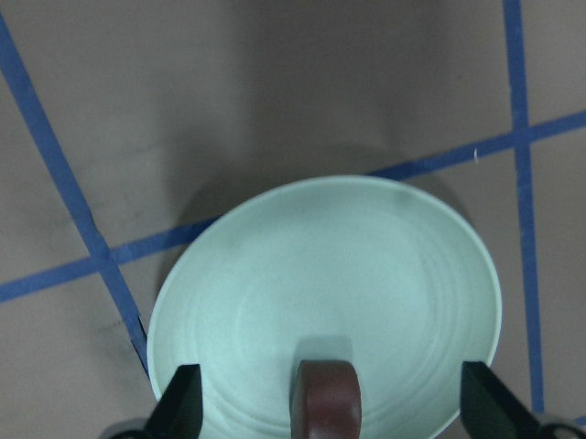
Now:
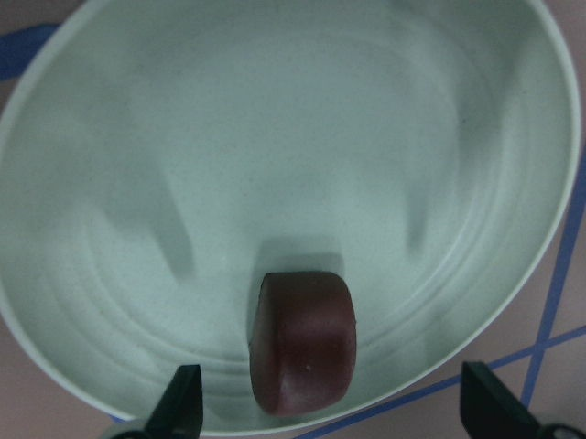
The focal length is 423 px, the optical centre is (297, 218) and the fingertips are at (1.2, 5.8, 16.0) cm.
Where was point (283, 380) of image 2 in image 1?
[310, 433]
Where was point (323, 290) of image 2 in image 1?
[338, 372]
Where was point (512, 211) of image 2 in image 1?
[469, 319]
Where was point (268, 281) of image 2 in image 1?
[302, 365]
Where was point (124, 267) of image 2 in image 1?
[213, 354]
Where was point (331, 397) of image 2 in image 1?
out of view
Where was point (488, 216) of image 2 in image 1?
[454, 322]
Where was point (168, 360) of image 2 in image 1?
[235, 421]
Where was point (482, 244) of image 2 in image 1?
[454, 342]
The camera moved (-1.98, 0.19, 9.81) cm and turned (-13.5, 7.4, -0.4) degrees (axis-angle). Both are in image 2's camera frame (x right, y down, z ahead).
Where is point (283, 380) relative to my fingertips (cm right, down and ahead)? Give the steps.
Same point in image 1: (310, 433)
Lens distortion: small
With the camera's turn undone = (310, 433) rotated by (13.5, -7.4, 0.4) degrees = (255, 320)
Shift in y = 320 − 380 = -60 px
Pixels from centre = 320 − 218 = 102 px
Depth = (focal length × move down − pixels from centre × move ahead) ÷ shift = (423 × 0.19 − 102 × 9.81) ÷ (-60) = (80.37 − 1000.62) ÷ (-60) = -920.25 ÷ (-60) = 15.3 cm
Right of the camera = (x − centre x) × depth ÷ focal length = (283 − 297) × 15.3 ÷ 423 = -0.5 cm
Down from the camera = (y − centre y) × depth ÷ focal length = (380 − 218) × 15.3 ÷ 423 = 5.9 cm
Offset = (right, down, depth) − fingertips = (-0.5, 5.9, 15.3) − (1.2, 5.8, 16.0) = (-1.7, 0.1, -0.7) cm
Would the fingertips close on that exact spot? yes
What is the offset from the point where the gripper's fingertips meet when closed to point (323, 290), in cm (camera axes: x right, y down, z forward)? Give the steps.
Same point in image 1: (338, 372)
Lens distortion: small
With the camera's turn undone = (338, 372) rotated by (13.5, -7.4, 0.4) degrees = (282, 266)
Shift in x = 282 − 323 = -41 px
Pixels from centre = 282 − 297 = -15 px
Depth = (focal length × move right − pixels from centre × move ahead) ÷ shift = (423 × (-1.98) − (-15) × 9.81) ÷ (-41) = (-837.54 − (-147.15)) ÷ (-41) = -690.39 ÷ (-41) = 16.8 cm
Right of the camera = (x − centre x) × depth ÷ focal length = (323 − 297) × 16.8 ÷ 423 = 1.0 cm
Down from the camera = (y − centre y) × depth ÷ focal length = (290 − 218) × 16.8 ÷ 423 = 2.9 cm
Offset = (right, down, depth) − fingertips = (1.0, 2.9, 16.8) − (1.2, 5.8, 16.0) = (-0.2, -2.9, 0.8) cm
Would the fingertips close on that exact spot? no
